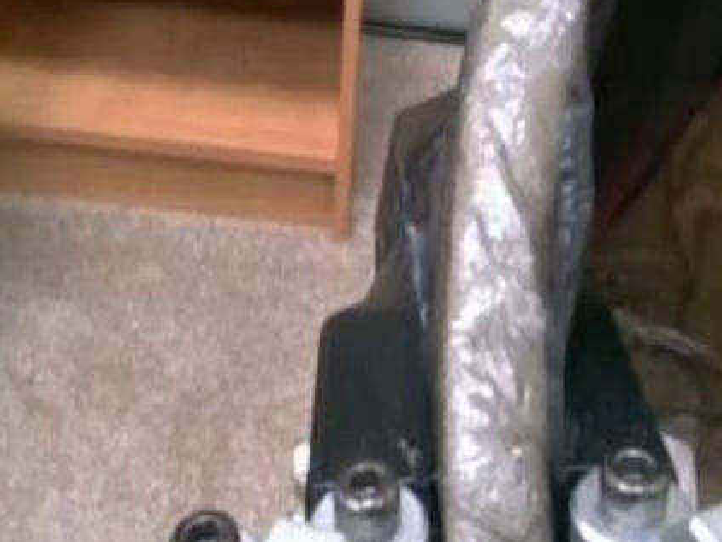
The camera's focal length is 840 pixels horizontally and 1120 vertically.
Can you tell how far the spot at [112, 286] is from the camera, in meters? About 0.750 meters.
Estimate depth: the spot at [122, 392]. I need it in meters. About 0.680 meters.
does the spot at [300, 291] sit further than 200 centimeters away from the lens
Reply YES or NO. NO.
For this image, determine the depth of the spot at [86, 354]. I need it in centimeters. About 69.9 centimeters.
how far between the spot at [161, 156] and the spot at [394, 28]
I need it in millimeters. About 378 millimeters.
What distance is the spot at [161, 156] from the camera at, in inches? About 30.9 inches.
